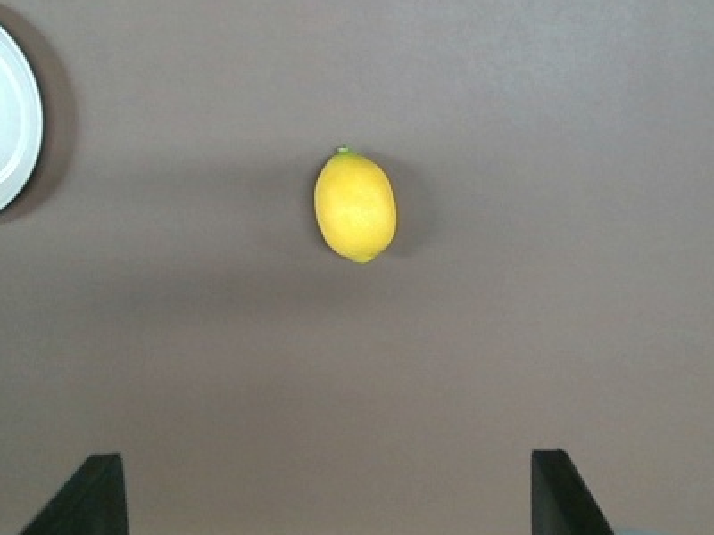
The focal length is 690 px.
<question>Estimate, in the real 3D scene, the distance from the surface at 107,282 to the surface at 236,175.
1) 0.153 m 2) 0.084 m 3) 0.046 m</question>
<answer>1</answer>
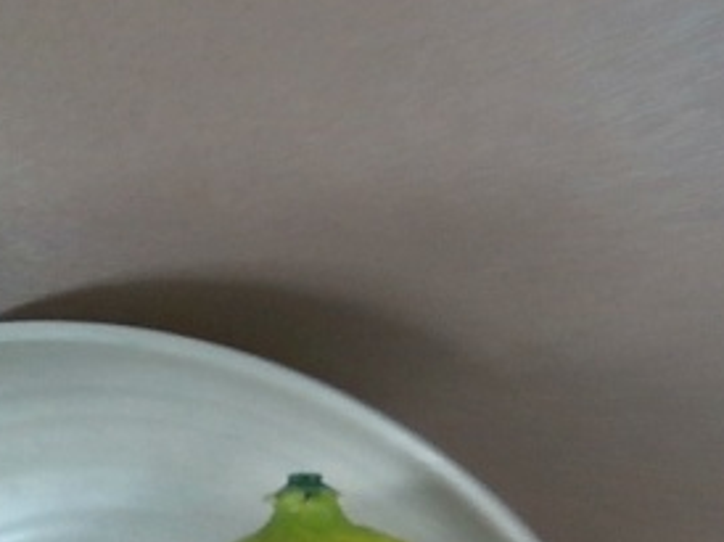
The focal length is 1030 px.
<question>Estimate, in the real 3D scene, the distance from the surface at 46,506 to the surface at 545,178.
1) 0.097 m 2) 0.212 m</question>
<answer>1</answer>
